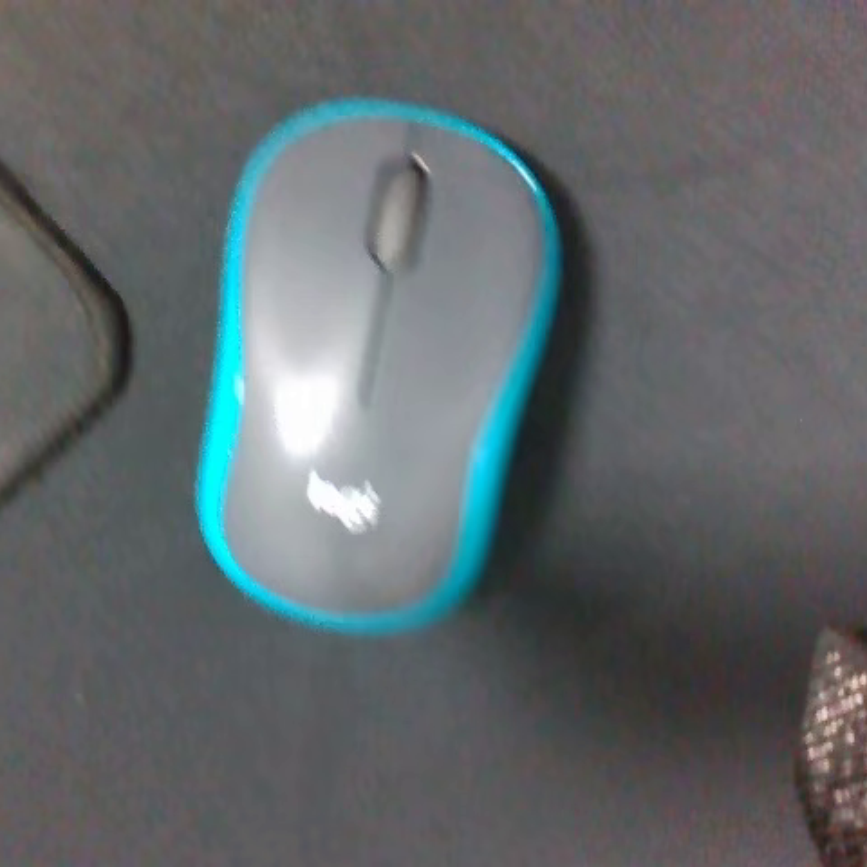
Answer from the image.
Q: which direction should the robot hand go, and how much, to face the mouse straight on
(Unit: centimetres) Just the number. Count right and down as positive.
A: (+0.7, -2.4)
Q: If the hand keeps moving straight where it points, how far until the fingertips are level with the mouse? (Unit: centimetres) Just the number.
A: 8.6
